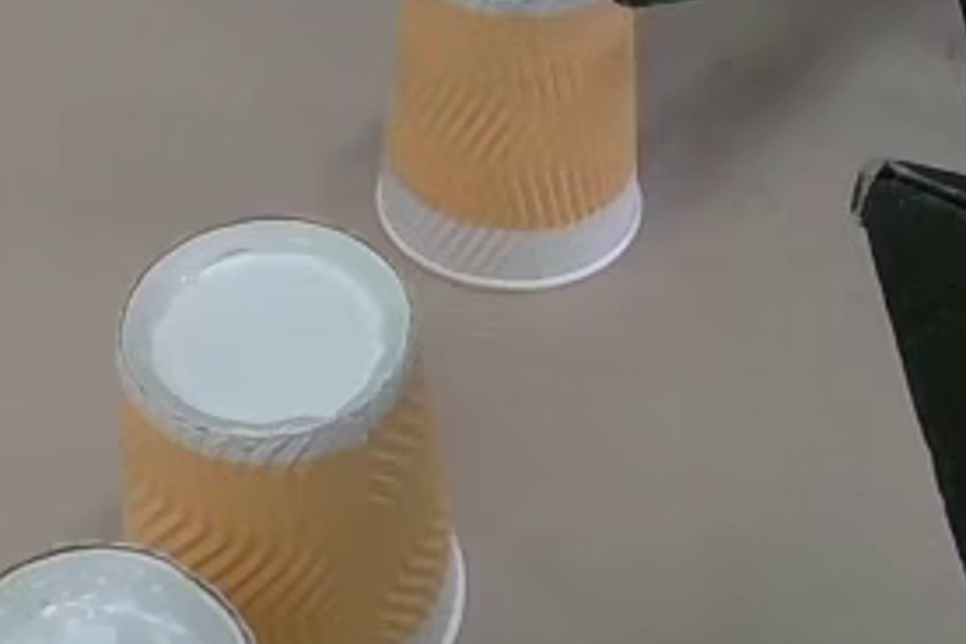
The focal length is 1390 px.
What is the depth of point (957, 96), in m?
0.394
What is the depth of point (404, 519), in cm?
24.5
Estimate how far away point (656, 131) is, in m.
0.393
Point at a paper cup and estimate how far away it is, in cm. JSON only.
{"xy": [278, 449], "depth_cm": 22.2}
